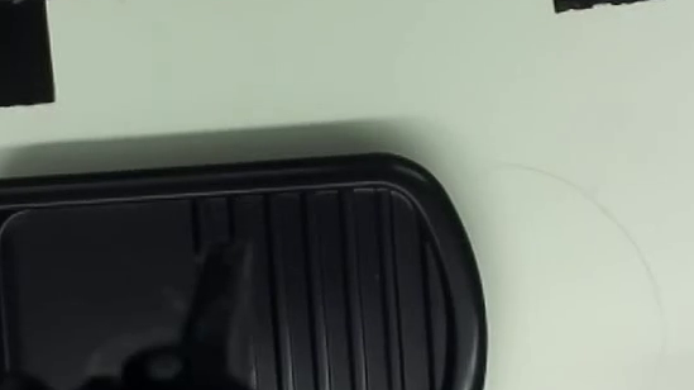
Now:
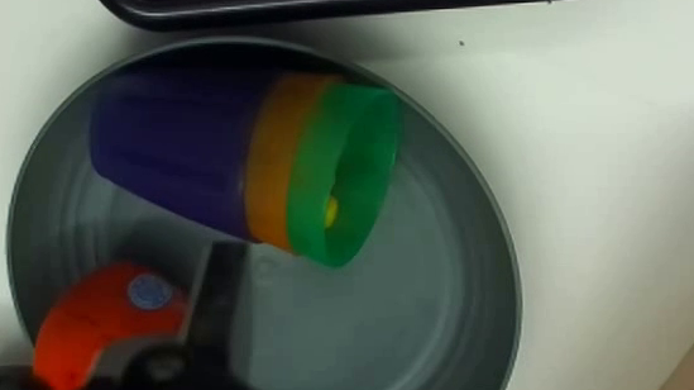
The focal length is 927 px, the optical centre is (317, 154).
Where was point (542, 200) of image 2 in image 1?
out of view
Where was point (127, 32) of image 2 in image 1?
out of view
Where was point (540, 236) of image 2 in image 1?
out of view
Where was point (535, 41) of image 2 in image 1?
out of view
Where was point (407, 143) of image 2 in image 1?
out of view
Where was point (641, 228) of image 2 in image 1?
out of view
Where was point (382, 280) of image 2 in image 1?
out of view
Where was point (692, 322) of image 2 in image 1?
out of view
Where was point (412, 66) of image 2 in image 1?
out of view
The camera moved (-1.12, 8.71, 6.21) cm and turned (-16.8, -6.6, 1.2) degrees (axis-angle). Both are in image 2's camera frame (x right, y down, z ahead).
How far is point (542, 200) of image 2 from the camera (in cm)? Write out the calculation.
Match in image 1: out of view, so can't triangulate
Depth by eye ≈ 42.6 cm
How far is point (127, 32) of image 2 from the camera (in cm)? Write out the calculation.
Match in image 1: out of view, so can't triangulate
Depth by eye ≈ 45.0 cm
